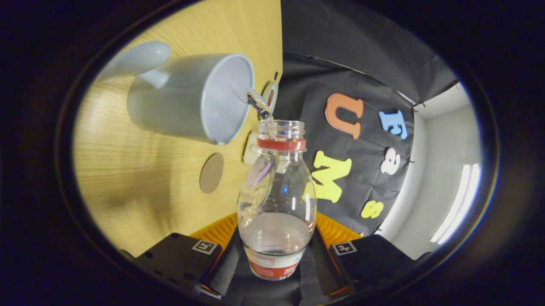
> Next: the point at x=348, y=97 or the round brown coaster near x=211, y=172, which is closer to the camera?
round brown coaster near x=211, y=172
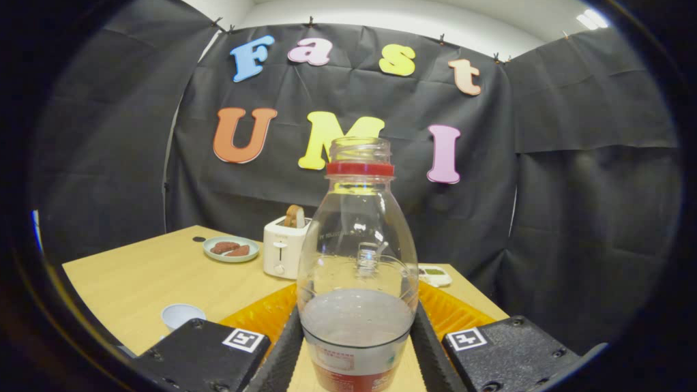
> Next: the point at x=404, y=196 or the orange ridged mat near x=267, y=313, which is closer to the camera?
orange ridged mat near x=267, y=313
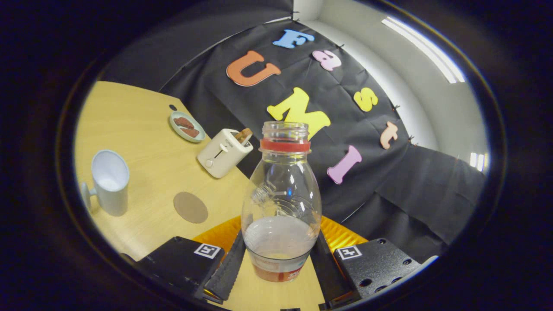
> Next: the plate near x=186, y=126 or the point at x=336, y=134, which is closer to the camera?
plate near x=186, y=126
